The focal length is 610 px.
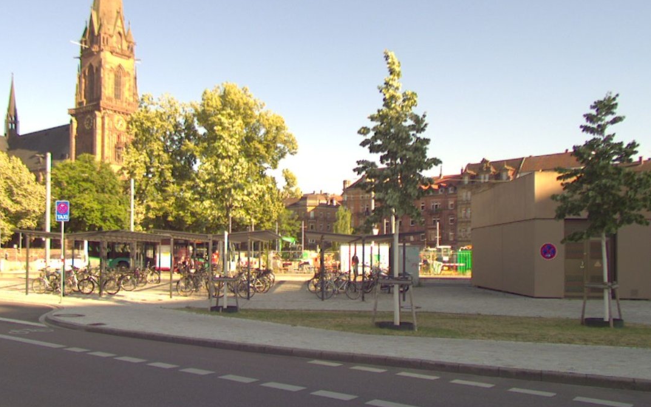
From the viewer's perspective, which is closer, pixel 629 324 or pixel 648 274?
pixel 629 324

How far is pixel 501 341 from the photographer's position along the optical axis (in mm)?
11325

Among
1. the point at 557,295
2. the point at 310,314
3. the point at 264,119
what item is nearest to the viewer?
the point at 310,314

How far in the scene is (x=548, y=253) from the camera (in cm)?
2312

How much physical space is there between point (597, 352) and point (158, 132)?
64782 mm

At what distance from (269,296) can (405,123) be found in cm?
1266

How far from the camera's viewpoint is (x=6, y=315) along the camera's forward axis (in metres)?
14.5

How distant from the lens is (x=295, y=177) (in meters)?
71.2

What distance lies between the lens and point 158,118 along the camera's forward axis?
70.8 meters

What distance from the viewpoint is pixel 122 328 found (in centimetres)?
1166

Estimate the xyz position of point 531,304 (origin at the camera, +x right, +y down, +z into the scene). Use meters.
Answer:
(6.87, 3.33, 21.38)

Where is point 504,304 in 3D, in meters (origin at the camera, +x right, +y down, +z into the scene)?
(5.98, 3.37, 21.33)

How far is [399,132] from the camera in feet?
44.3

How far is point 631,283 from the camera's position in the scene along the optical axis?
75.8 feet

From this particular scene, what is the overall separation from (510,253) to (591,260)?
3.31 m

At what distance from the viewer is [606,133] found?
54.1 feet

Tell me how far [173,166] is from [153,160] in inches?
90.6

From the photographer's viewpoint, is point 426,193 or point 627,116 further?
point 627,116

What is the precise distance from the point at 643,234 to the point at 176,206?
2002 inches

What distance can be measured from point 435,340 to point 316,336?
2.14 metres

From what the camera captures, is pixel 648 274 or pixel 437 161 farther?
pixel 648 274

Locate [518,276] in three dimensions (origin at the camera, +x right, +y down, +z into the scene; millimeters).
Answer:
(7525, 2816, 25013)

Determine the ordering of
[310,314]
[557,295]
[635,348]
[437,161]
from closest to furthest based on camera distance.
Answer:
1. [635,348]
2. [437,161]
3. [310,314]
4. [557,295]
